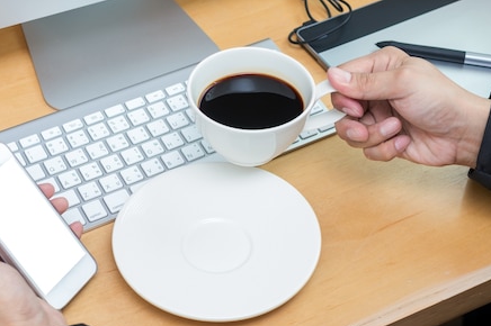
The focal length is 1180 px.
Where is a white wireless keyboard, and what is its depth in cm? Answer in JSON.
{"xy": [117, 145], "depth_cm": 89.4}
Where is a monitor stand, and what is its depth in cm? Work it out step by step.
Location: (113, 46)
Edges: (34, 64), (198, 28)
Apparent size = √((198 − 34)² + (64 − 28)²) = 168 px
Physical size ≈ 14.1 cm
Distance from the camera = focal length × physical size ÷ apparent size = 1180 × 14.1 ÷ 168 = 99.0 cm
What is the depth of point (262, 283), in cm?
80.4
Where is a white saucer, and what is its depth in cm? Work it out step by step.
Location: (216, 242)
Edges: (113, 242), (320, 242)
Apparent size = 320 − 113 = 207 px
Physical size ≈ 14.6 cm
Distance from the camera = focal length × physical size ÷ apparent size = 1180 × 14.6 ÷ 207 = 83.2 cm
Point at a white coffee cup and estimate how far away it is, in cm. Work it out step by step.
Location: (262, 137)
Edges: (187, 96), (344, 115)
Apparent size = √((344 − 187)² + (115 − 96)²) = 158 px
Physical size ≈ 11.3 cm
Distance from the camera = focal length × physical size ÷ apparent size = 1180 × 11.3 ÷ 158 = 84.4 cm
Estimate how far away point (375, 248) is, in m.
0.841
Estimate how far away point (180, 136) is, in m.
0.904
